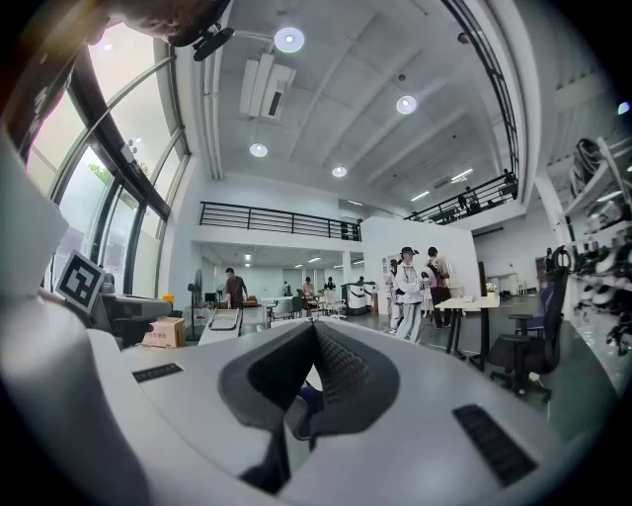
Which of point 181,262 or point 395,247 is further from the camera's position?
point 395,247

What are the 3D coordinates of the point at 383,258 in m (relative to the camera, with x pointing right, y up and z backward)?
(2.346, -0.296, -4.944)

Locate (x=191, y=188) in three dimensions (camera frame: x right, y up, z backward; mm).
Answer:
(-3293, 1621, -3056)

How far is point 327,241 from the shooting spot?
17.940 ft

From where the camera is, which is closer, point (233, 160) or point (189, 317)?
point (189, 317)

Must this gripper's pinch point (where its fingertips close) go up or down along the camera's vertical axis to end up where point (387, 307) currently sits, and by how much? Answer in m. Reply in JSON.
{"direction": "down", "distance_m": 1.755}

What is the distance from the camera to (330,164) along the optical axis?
19.371 feet

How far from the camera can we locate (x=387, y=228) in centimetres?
490.8

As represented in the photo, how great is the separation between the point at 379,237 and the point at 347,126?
4.018 metres

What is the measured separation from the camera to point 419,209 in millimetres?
8189

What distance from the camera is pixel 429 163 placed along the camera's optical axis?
4887 mm

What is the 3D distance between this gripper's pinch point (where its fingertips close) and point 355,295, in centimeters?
486.7

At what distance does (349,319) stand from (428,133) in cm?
677.9

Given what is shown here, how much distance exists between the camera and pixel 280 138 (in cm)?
446.8

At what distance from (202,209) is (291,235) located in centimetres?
303.4

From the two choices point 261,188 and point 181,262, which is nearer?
point 181,262

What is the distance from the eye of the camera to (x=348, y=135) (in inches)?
176.83

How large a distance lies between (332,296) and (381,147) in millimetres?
5745

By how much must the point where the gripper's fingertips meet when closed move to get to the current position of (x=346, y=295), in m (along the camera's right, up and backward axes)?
(0.981, -1.467, -4.637)

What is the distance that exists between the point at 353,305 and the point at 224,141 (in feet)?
23.416

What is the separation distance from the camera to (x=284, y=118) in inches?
146.97

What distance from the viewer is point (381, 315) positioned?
13.372ft

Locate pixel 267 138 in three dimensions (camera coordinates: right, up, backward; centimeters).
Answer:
(-174.2, 391.7, -439.1)

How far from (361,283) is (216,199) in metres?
5.646

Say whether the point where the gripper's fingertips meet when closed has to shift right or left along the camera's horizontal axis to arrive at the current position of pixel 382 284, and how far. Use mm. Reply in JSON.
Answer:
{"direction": "right", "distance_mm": 2292}
